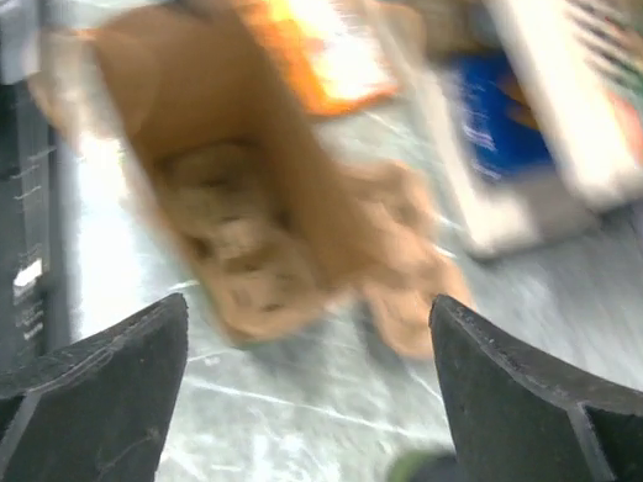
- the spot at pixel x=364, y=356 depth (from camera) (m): 0.544
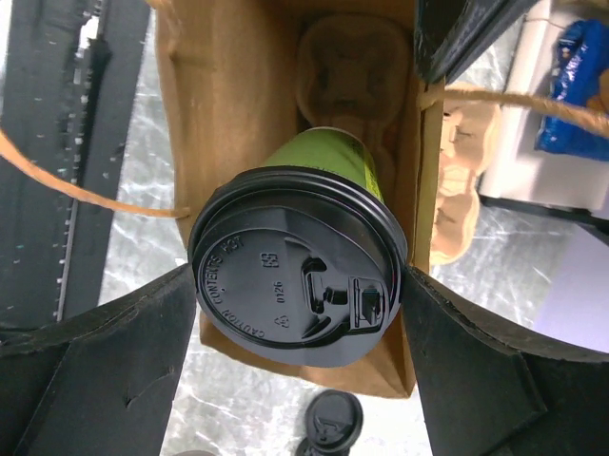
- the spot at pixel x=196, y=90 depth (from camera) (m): 0.197
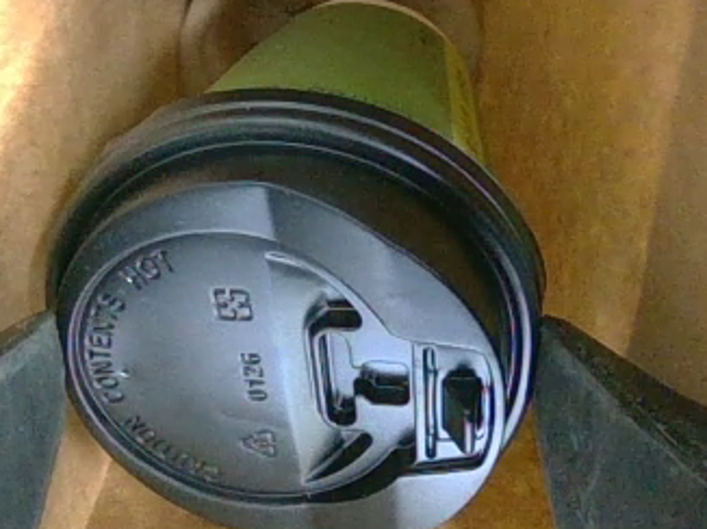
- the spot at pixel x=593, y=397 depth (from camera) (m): 0.114
